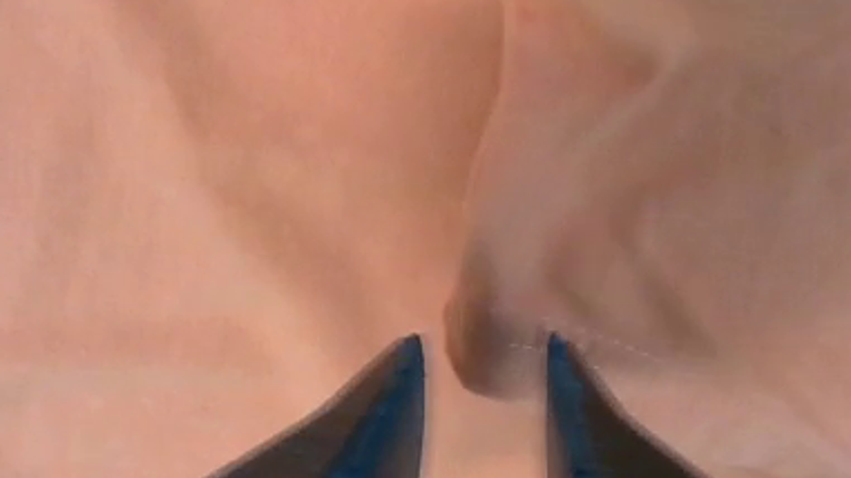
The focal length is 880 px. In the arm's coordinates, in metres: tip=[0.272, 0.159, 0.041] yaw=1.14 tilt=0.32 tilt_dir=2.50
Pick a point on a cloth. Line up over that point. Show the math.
Cloth: pixel (756, 54)
Going straight down, the gripper lands at: (479, 279)
Gap right in the picture: about 0.048 m
Gap up in the picture: about 0.043 m
Picture right, in the arm's axes = (cos(yaw), sin(yaw)) = (cos(1.14), sin(1.14)) = (0.418, 0.909)
Picture up, in the arm's axes = (-sin(yaw), cos(yaw)) = (-0.909, 0.418)
Move = gap right * picture right + gap up * picture up = 0.048 * (0.418, 0.909) + 0.043 * (-0.909, 0.418) = (-0.019, 0.062) m
New position = tip + move = (0.272, 0.159) + (-0.019, 0.062) = (0.253, 0.221) m
Distance to move = sqrt((-0.019)^2 + 0.062^2) = 0.065 m
Lined up to begin with (within 0.02 m)? 0.065 >= 0.02, so no
